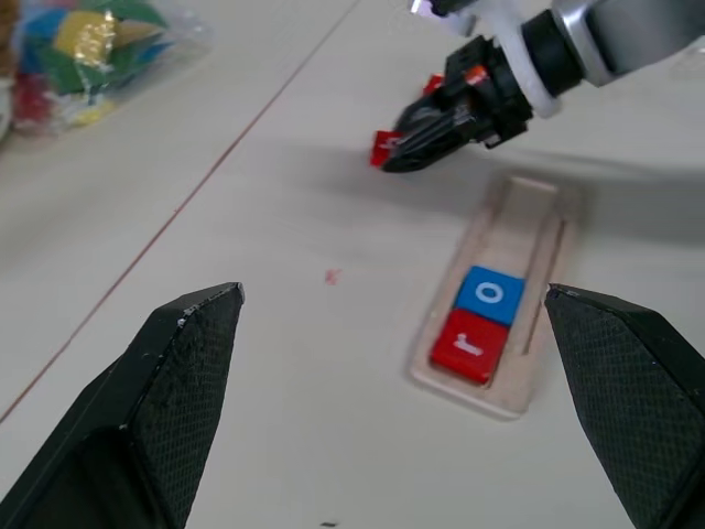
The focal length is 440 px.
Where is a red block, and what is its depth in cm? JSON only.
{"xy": [468, 347], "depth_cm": 21.3}
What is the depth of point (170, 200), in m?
0.30
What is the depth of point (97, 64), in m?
0.36
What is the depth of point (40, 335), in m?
0.24
